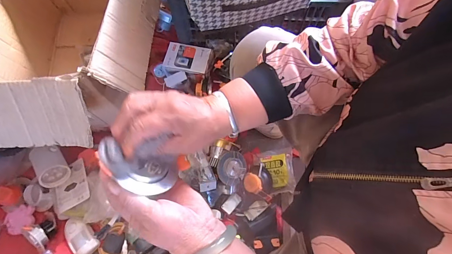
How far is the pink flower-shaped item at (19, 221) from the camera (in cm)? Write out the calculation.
Opposite edges: (4, 219), (35, 219)
Actual size: about 8.3 cm
Size in pixels = 35 - 4 = 31 px
Focal length: about 270 px
Distance from the camera = focal length * actual size / size in pixels = 270 * 8.3 / 31 = 72.3 cm
